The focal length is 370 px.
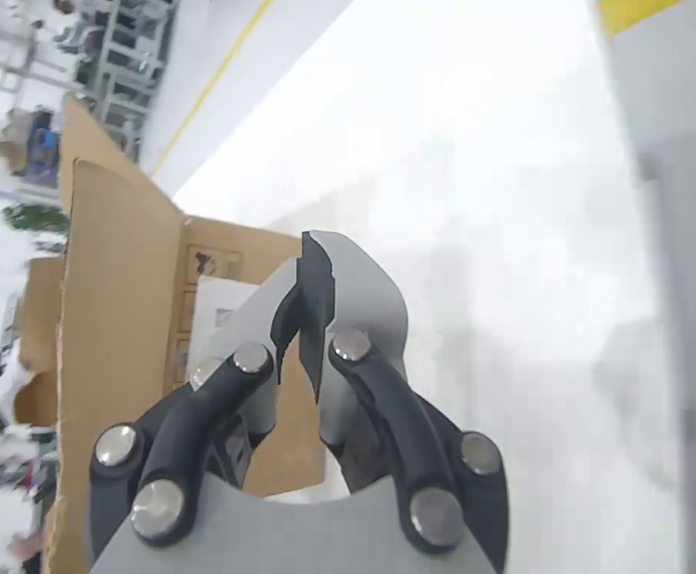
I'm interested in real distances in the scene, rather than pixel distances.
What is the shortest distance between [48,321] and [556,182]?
0.59 m

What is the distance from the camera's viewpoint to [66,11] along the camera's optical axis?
4032 mm

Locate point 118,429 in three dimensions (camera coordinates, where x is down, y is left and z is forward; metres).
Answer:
(0.029, 0.046, 0.069)

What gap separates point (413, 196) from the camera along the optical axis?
12.04 inches

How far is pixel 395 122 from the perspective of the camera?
0.33 meters

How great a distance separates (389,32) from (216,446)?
392 millimetres

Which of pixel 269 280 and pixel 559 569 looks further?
pixel 559 569

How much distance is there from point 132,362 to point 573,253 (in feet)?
0.92

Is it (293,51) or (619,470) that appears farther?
(293,51)

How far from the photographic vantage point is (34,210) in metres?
5.19

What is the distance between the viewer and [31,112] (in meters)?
4.64

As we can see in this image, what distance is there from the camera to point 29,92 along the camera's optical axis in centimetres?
477.9

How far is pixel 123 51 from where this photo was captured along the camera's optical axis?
161.75 inches

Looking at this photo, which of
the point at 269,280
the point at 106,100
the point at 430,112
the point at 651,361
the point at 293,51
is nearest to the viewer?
the point at 269,280

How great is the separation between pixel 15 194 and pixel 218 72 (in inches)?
182.36

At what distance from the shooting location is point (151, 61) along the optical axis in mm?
4169

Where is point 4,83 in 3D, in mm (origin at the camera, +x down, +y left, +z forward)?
(-3119, 5294, 4661)

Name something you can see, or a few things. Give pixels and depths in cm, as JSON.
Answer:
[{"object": "box", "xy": [121, 300], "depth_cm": 22.8}]
